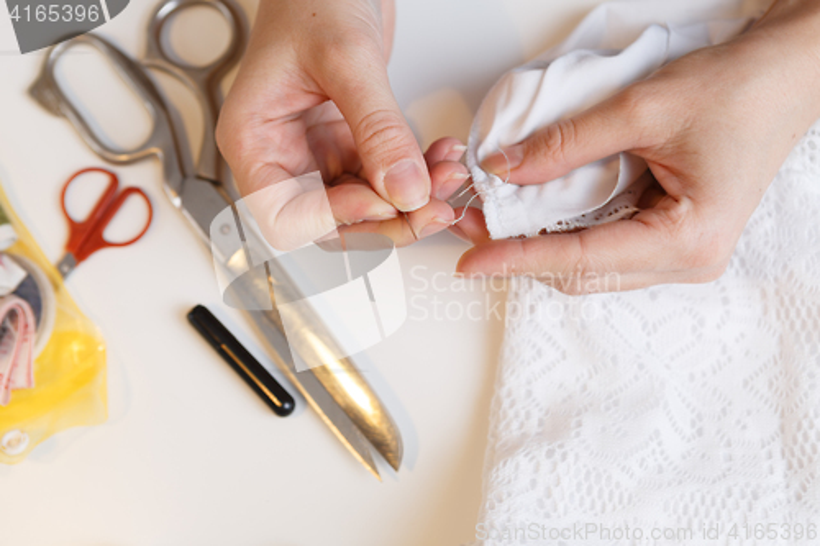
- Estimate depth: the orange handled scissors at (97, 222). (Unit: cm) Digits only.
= 44.2
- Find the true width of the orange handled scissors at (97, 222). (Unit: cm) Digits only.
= 6.0
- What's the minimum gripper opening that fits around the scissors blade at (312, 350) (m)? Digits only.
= 0.027
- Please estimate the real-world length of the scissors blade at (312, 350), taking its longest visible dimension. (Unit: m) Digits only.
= 0.185
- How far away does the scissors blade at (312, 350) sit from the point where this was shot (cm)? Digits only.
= 41.9
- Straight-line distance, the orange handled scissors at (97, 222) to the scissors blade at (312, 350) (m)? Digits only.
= 0.142
